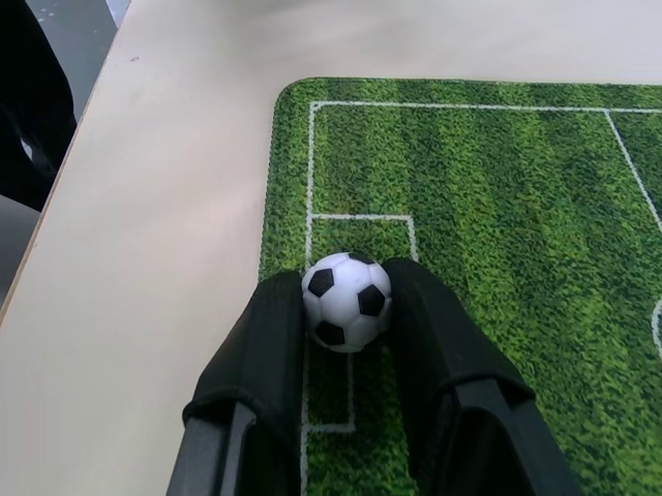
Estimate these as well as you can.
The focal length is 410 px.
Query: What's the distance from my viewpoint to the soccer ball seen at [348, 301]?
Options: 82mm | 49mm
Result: 82mm
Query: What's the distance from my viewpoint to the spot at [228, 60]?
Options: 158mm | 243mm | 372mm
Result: 158mm
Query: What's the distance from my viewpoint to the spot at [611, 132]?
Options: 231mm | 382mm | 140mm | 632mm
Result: 140mm
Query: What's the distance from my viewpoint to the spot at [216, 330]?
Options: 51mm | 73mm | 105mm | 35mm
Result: 105mm
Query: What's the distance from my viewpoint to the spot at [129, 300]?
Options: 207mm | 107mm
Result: 107mm
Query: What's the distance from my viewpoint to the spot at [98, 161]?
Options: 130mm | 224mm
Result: 130mm
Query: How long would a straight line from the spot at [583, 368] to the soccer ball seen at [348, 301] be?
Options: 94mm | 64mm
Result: 64mm
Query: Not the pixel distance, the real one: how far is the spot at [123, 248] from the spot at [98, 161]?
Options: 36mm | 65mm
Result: 36mm
